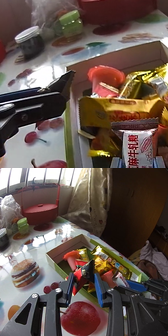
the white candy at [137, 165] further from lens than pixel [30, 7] no
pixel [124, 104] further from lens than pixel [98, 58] no
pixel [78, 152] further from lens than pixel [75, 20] no
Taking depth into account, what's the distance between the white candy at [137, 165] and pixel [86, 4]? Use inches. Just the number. 18.7
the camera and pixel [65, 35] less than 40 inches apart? yes
